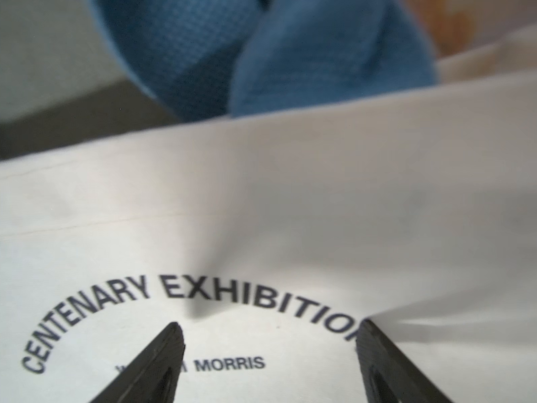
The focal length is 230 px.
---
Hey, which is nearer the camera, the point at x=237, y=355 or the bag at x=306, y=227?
bag at x=306, y=227

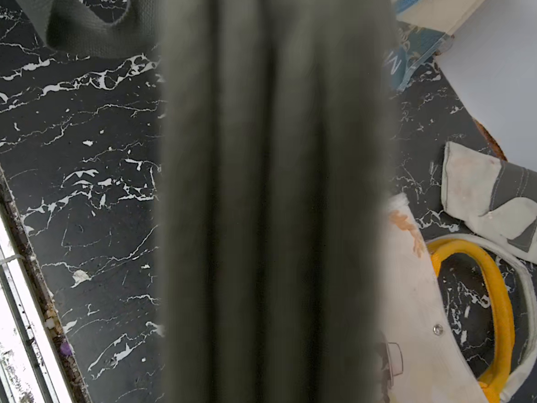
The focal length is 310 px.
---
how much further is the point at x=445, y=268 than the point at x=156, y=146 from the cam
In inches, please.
3.6

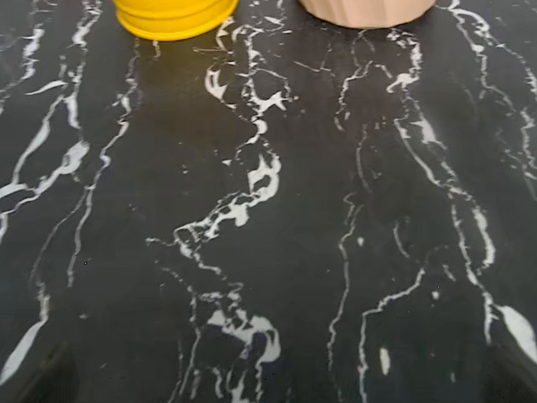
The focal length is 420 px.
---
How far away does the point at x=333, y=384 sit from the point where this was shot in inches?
6.5

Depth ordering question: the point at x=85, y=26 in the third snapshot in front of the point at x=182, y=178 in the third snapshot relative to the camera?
No

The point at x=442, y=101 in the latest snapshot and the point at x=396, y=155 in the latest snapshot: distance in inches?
1.9

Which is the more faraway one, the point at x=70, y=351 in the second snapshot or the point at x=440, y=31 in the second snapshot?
point at x=440, y=31 in the second snapshot

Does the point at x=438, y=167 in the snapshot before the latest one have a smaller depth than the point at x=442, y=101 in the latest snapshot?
No

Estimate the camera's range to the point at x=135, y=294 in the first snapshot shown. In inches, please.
3.7

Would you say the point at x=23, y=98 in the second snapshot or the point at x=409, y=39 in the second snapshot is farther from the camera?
point at x=409, y=39 in the second snapshot

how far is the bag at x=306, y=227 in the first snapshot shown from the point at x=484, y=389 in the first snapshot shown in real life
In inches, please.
4.2

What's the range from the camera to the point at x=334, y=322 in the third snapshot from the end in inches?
3.6

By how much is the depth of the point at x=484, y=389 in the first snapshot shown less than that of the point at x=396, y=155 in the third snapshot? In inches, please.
4.7

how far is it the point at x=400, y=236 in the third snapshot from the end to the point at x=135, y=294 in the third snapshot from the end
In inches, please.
4.2

